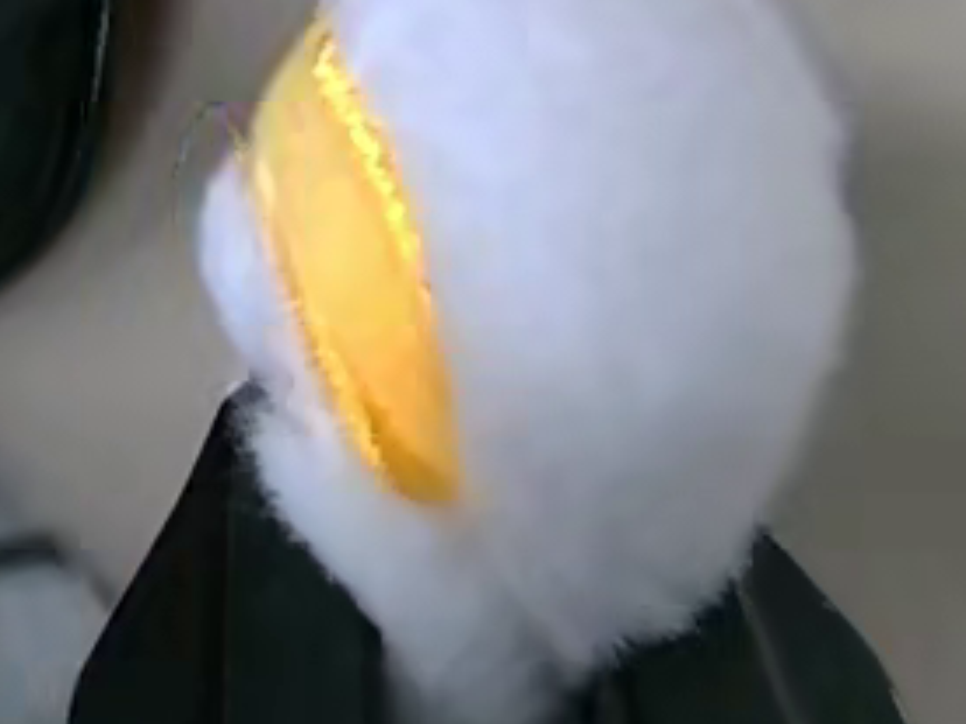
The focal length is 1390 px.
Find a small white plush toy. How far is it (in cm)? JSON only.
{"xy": [526, 250], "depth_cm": 6.0}
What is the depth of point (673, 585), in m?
0.063
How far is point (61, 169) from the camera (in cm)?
15.7
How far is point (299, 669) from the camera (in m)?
0.061
